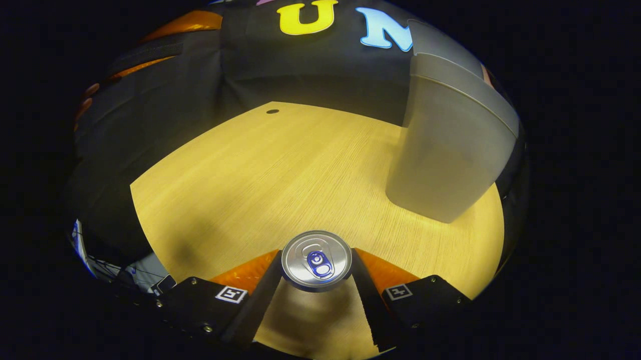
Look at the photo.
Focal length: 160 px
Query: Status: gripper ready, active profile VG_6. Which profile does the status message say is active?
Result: VG_6
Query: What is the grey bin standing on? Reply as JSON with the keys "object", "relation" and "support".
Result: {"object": "grey bin", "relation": "on", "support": "wooden table"}
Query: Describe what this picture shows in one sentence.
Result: A gripper holds a drink can above a light wooden surface, with a grey bin to the right and colourful letters on a dark background behind.
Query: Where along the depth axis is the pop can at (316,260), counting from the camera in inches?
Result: 4.7
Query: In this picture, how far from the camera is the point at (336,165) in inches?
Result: 12.9
